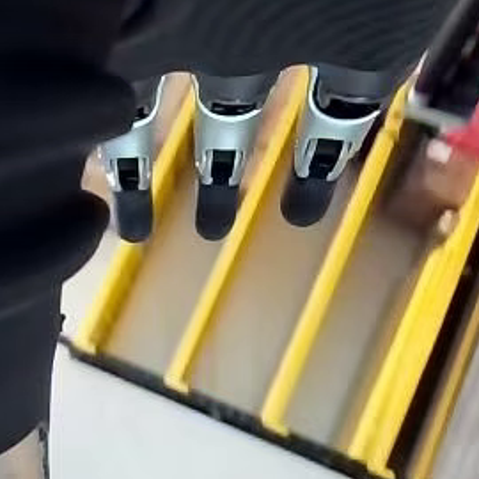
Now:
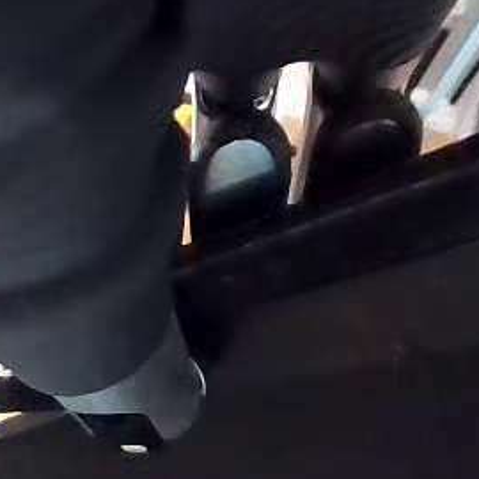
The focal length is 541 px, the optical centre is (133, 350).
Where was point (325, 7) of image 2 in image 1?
on the gripper
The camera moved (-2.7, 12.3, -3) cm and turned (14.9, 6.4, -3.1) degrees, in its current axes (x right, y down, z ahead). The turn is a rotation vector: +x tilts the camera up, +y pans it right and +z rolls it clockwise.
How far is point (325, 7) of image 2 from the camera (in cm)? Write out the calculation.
Same point in image 1: it moves with the camera, so can't triangulate
Depth by eye ≈ 6.5 cm
